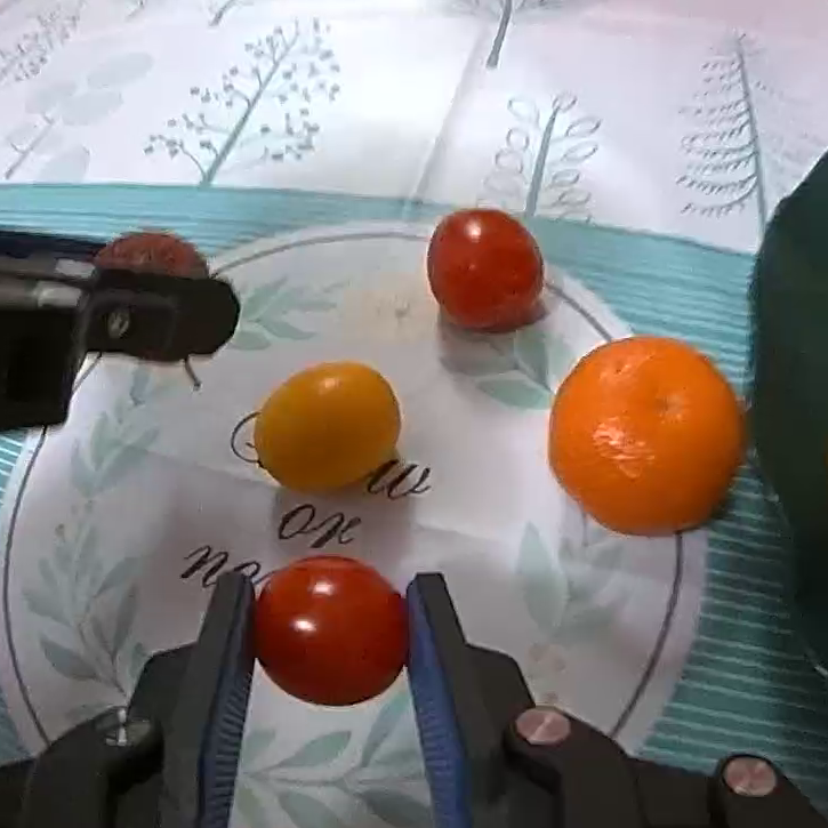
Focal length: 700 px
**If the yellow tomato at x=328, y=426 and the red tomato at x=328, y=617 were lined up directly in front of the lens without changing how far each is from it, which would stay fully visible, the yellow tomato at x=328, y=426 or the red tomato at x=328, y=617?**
The red tomato.

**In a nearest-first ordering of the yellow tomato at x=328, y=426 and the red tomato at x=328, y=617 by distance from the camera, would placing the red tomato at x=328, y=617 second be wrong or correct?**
Wrong.

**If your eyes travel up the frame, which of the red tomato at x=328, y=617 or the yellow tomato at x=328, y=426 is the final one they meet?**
The yellow tomato.

